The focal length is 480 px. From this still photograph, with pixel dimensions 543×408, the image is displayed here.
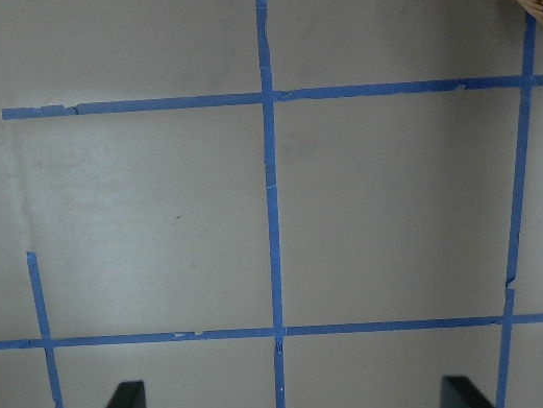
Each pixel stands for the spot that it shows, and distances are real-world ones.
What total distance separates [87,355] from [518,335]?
45.7 cm

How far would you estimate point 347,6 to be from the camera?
16.86 inches

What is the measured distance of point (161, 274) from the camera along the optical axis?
0.486m

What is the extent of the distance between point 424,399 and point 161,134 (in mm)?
396

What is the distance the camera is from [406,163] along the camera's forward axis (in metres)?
0.463

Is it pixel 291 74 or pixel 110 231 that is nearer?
pixel 291 74

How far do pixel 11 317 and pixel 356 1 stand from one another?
1.515 ft

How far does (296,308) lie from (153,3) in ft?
1.053

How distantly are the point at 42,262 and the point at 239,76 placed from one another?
27.1cm

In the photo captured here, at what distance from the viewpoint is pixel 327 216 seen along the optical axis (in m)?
0.474

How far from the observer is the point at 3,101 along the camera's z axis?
1.452ft

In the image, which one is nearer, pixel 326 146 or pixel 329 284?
pixel 326 146

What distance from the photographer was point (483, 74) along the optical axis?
1.458ft

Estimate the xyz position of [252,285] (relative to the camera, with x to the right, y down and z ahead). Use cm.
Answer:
(-1.9, 8.3, 49.1)

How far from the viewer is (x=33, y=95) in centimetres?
44.2

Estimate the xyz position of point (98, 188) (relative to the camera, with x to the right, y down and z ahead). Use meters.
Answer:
(-0.168, -0.015, 0.463)

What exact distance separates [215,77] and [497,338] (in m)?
0.393

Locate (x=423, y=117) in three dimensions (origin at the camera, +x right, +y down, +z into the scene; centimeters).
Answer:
(14.1, -8.0, 45.3)

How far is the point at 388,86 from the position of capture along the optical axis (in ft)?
1.460

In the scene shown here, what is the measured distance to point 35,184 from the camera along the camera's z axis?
0.462 metres
